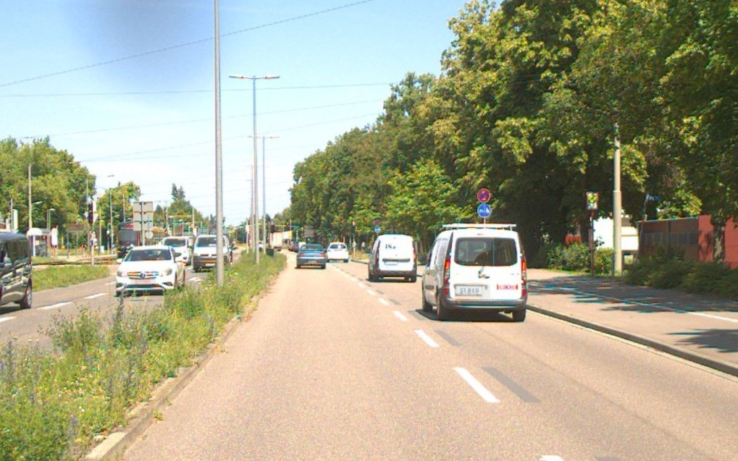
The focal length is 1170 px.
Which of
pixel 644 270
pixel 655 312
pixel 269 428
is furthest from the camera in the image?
pixel 644 270

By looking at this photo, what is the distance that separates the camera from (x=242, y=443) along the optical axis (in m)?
8.99

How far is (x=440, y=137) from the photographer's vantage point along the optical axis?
260 ft

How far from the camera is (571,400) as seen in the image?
11.5 metres

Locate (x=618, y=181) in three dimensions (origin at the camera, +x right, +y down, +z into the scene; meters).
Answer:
(11.38, -2.13, 53.41)

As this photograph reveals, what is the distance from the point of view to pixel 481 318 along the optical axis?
23.3 meters

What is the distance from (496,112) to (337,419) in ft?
162

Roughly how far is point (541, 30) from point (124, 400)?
48.1m

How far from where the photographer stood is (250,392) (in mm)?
11888

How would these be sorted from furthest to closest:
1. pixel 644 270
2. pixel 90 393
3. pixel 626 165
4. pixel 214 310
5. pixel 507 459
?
1. pixel 626 165
2. pixel 644 270
3. pixel 214 310
4. pixel 90 393
5. pixel 507 459

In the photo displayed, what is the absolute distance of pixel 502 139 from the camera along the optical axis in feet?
180

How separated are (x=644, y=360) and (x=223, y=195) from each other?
1418cm

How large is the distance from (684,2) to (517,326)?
13.5 metres

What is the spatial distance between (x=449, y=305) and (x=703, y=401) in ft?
35.1

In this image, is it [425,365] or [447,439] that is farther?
[425,365]

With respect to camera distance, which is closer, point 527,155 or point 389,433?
point 389,433

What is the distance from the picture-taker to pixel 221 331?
17681 mm

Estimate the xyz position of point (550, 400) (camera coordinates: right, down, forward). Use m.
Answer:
(1.75, 1.58, 11.34)

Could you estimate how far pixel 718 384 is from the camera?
1281cm

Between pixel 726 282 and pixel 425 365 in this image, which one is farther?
pixel 726 282

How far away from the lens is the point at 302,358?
15372 millimetres

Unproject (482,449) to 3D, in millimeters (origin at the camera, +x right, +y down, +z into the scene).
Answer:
(862, 1585, 8891)

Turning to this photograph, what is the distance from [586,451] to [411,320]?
13.7 meters
